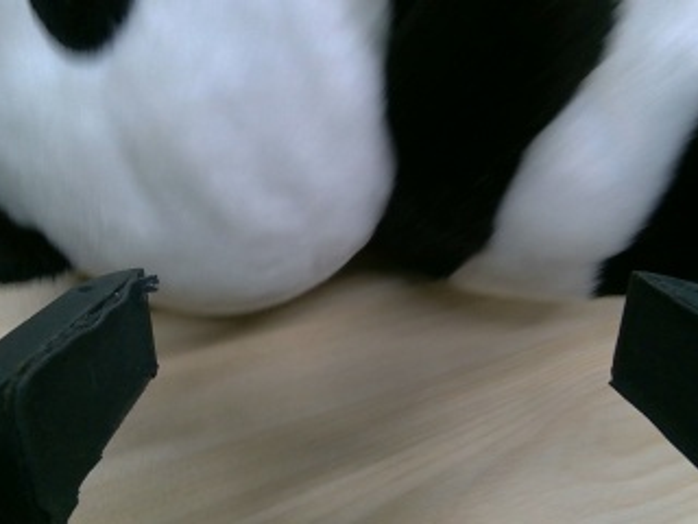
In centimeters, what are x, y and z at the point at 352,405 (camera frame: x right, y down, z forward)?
(0.1, 4.6, 15.1)

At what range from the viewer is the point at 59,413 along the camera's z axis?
61mm

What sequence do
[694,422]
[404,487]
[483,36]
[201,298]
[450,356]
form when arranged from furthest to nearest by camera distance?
[450,356]
[404,487]
[201,298]
[483,36]
[694,422]

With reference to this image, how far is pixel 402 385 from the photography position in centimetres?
15.7

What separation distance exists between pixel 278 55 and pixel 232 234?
39mm

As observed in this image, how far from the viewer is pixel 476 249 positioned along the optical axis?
0.431 ft

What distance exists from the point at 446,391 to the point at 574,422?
4.4 cm

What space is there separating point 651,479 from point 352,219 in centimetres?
12.7

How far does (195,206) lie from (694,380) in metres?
0.095

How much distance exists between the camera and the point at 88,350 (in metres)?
0.068

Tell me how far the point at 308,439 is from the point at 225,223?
7.5cm

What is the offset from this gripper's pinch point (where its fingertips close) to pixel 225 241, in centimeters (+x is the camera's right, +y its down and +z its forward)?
(-3.5, -1.2, -0.7)

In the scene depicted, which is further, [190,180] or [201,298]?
[201,298]

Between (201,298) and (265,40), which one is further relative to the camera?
(201,298)

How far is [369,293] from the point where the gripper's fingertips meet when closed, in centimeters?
6.1

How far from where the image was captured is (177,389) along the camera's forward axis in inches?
5.76

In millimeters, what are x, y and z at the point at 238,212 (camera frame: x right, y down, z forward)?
(-24, -11, 103)

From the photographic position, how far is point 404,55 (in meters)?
0.098

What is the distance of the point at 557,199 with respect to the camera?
113mm

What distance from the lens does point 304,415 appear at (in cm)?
14.7

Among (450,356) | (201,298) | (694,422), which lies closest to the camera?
(694,422)

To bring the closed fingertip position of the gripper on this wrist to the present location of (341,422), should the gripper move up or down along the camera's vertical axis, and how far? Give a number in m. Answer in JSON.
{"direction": "down", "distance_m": 0.042}

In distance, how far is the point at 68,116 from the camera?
0.092 m

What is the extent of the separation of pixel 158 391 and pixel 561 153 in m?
0.131

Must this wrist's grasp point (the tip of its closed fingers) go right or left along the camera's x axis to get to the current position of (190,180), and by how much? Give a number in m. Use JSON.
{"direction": "left", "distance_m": 0.040}

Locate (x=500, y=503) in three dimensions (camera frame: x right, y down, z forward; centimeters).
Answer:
(4.5, 7.2, 14.1)

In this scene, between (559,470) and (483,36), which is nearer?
(483,36)
